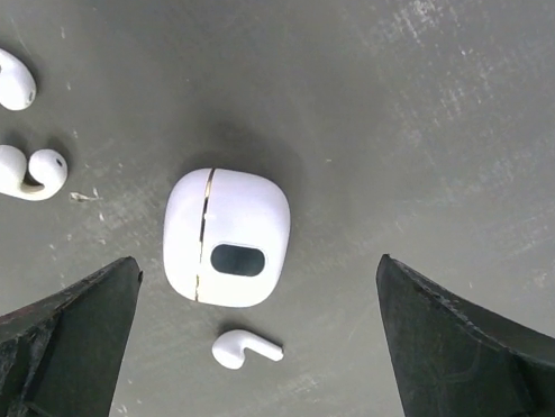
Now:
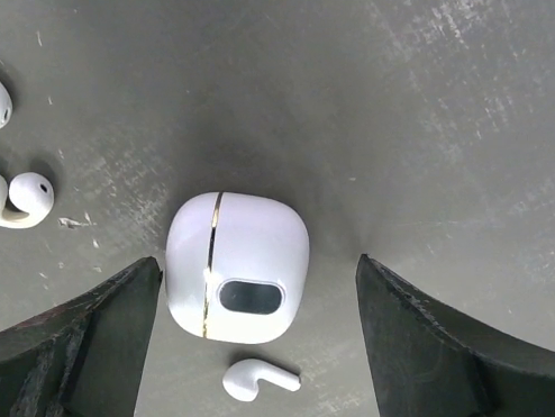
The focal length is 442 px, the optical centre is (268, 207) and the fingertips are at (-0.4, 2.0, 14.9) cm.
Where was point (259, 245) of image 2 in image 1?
[247, 215]
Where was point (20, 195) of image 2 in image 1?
[38, 168]
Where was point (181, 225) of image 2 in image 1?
[177, 198]
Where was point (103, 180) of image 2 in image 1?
[111, 158]
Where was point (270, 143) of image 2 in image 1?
[257, 126]
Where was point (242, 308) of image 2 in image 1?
[230, 270]
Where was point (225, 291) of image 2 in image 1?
[215, 254]
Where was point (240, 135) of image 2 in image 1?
[232, 118]
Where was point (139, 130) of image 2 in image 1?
[144, 114]
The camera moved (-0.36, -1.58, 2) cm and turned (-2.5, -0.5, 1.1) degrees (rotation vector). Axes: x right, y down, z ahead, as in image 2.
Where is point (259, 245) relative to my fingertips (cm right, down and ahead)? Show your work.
In image 1: (247, 215)
Lens distortion: small
Without the rotation = (247, 215) rotated by (2.5, 0.5, -1.1) degrees = (251, 196)
Disparity in y = 196 - 245 = -49 px
Pixels from centre = 196 - 207 = -11 px
Depth = (focal length × move down - pixels from centre × move ahead) / disparity = (442 × (-1.58) - (-11) × 2) / (-49) = (-698.36 - (-22)) / (-49) = -676.36 / (-49) = 13.8 cm
Right of the camera = (x - centre x) × depth / focal length = (259 - 268) × 13.8 / 442 = -0.3 cm
Down from the camera = (y - centre y) × depth / focal length = (245 - 207) × 13.8 / 442 = 1.2 cm
Offset = (right, down, depth) - fingertips = (-0.3, 1.2, 13.8) - (-0.4, 2.0, 14.9) = (0.1, -0.8, -1.1) cm
Would the fingertips close on that exact spot? maybe
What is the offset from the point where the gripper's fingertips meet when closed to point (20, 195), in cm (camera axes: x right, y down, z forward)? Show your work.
In image 1: (38, 168)
Lens distortion: small
Without the rotation = (38, 168) rotated by (2.5, 0.5, -1.1) degrees = (41, 153)
Disparity in y = 153 - 195 = -42 px
Pixels from centre = 153 - 207 = -54 px
Depth = (focal length × move down - pixels from centre × move ahead) / disparity = (442 × (-1.58) - (-54) × 2) / (-42) = (-698.36 - (-108)) / (-42) = -590.36 / (-42) = 14.1 cm
Right of the camera = (x - centre x) × depth / focal length = (20 - 268) × 14.1 / 442 = -7.9 cm
Down from the camera = (y - centre y) × depth / focal length = (195 - 207) × 14.1 / 442 = -0.4 cm
Offset = (right, down, depth) - fingertips = (-7.9, -0.4, 14.1) - (-0.4, 2.0, 14.9) = (-7.5, -2.4, -0.8) cm
Would the fingertips close on that exact spot? no
